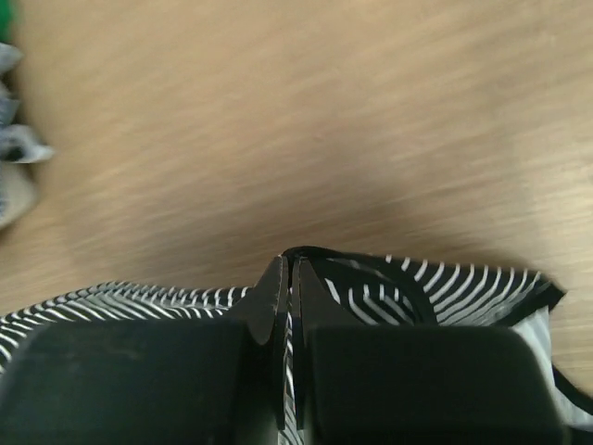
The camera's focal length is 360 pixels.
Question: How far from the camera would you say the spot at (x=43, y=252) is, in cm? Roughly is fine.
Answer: Depth: 53 centimeters.

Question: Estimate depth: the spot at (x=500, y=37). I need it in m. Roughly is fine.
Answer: Close to 0.27 meters.

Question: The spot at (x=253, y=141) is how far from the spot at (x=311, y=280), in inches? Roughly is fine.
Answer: It's about 11 inches.

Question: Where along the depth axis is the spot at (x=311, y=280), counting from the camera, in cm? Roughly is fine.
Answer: Looks like 11 centimeters.

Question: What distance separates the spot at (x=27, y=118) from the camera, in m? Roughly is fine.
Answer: Roughly 0.50 meters from the viewpoint.

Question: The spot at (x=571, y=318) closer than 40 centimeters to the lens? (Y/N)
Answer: Y

